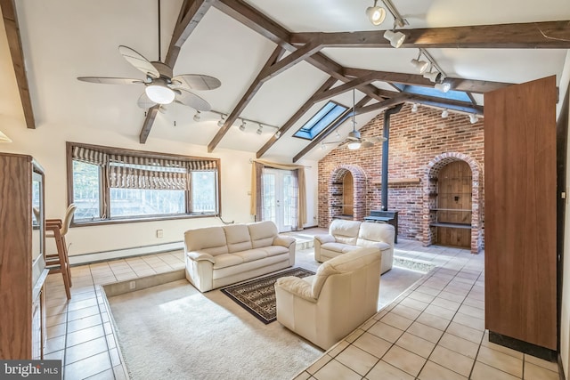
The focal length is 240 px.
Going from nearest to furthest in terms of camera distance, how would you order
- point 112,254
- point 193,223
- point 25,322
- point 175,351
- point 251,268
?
point 25,322 < point 175,351 < point 251,268 < point 112,254 < point 193,223

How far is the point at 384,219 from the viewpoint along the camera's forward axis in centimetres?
566

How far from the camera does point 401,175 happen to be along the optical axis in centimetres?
630

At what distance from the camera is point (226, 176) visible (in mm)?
6219

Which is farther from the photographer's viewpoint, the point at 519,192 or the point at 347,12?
the point at 347,12

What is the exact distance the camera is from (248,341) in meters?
2.32

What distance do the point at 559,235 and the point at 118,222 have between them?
240 inches

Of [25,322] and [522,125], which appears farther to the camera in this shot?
[522,125]

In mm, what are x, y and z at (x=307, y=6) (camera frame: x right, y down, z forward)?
(239, -1927, 2506)

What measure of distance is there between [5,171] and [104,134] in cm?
414

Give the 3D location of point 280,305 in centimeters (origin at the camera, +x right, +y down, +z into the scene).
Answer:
(-5, 123, 254)

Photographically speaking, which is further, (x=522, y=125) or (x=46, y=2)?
(x=46, y=2)

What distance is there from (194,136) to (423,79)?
4.56 metres

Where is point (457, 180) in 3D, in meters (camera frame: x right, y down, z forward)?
(4.15, -0.24, 5.75)

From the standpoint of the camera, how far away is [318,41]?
309cm

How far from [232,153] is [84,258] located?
3.74 metres

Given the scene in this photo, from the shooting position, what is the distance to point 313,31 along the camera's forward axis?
3.13 meters

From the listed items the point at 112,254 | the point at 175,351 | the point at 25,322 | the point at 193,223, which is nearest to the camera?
the point at 25,322

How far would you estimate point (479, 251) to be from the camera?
16.4 ft

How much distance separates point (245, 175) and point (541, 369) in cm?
594

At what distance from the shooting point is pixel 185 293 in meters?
3.40

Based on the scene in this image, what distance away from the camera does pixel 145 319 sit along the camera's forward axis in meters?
2.72

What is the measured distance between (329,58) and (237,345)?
4.44 m
